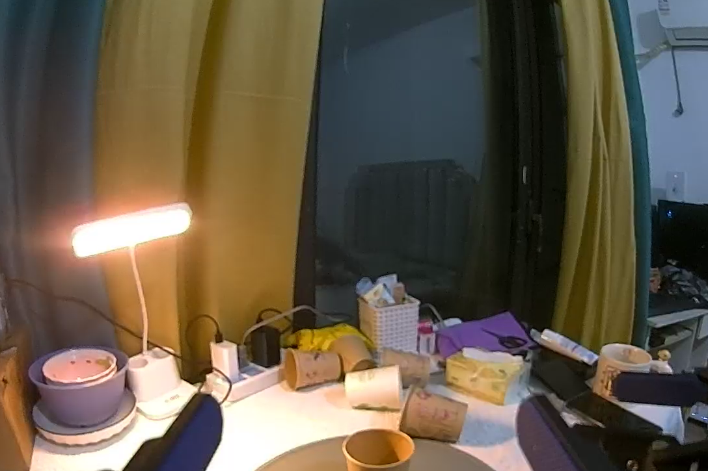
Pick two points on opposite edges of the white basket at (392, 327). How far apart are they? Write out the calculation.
Real span ≈ 11.6 cm
Opposite edges: (359, 320), (417, 324)
Apparent span = √((417 − 359)² + (324 − 320)²) = 58 px
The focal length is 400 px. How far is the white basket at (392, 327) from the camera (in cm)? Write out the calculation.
Distance = focal length × real span ÷ apparent span = 400 × 11.6 ÷ 58 = 80.0 cm
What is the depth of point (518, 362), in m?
0.608
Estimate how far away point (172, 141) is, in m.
0.461
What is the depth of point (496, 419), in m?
0.556
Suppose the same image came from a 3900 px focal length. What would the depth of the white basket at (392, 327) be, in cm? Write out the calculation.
Distance = focal length × real span ÷ apparent span = 3900 × 11.6 ÷ 58 = 780.0 cm
